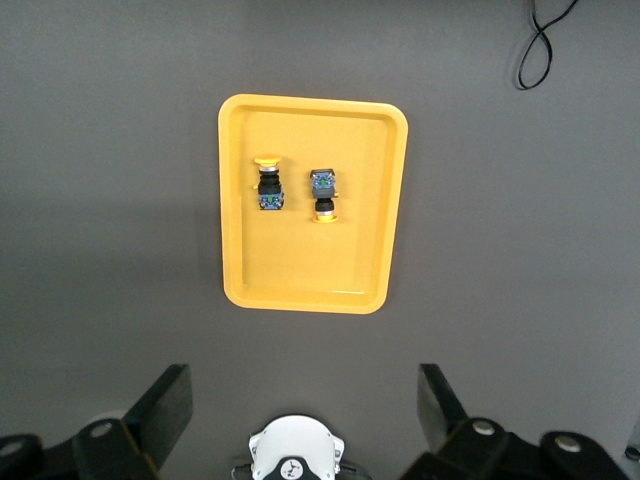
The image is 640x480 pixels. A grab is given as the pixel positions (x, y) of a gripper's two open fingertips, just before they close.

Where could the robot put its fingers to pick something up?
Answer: [[254, 181], [289, 181]]

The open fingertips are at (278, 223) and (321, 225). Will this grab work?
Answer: No

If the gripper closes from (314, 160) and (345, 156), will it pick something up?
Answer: No

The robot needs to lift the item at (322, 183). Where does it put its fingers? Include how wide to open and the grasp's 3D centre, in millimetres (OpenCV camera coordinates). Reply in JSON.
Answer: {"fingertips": [[306, 194], [343, 193]], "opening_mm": 56, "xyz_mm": [3, -73, 596]}

